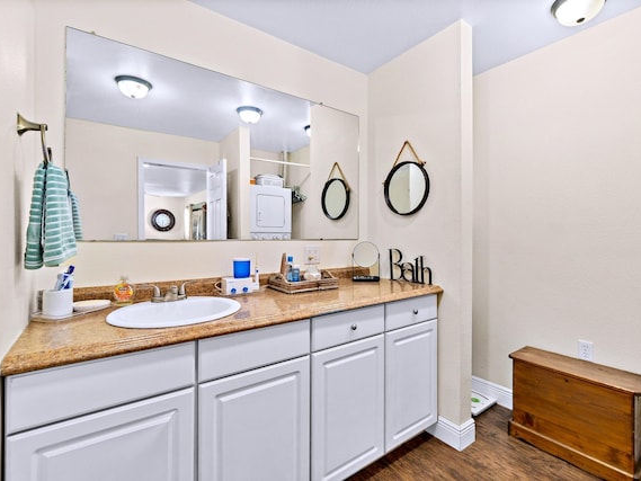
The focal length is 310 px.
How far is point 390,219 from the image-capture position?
213 cm

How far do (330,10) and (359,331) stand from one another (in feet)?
5.56

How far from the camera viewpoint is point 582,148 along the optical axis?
5.81 feet

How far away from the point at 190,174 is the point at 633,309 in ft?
8.01

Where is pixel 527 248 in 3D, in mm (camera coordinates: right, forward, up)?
(1392, 2013, -53)

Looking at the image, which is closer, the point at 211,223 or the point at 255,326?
the point at 255,326

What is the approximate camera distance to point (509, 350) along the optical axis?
210cm

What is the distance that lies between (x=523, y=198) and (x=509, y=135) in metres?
0.46

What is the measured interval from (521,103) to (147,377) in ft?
8.44

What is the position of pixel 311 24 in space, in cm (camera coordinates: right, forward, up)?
(-5, 176, 124)

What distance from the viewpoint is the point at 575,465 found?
155 centimetres

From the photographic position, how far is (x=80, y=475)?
852mm

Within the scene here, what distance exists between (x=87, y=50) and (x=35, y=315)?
113 centimetres

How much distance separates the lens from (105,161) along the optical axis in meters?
1.40

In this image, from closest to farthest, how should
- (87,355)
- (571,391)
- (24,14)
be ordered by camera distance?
(87,355), (24,14), (571,391)

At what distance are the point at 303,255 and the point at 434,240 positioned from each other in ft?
2.69

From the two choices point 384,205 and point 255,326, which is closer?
point 255,326

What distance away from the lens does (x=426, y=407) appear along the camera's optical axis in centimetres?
171

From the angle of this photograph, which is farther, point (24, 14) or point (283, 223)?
point (283, 223)

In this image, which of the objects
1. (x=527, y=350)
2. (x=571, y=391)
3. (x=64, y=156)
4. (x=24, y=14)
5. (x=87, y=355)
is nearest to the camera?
(x=87, y=355)

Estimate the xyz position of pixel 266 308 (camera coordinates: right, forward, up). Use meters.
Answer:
(-0.22, 1.29, -0.28)

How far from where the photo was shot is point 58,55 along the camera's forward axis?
1311 millimetres

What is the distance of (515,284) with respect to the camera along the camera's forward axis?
2077mm
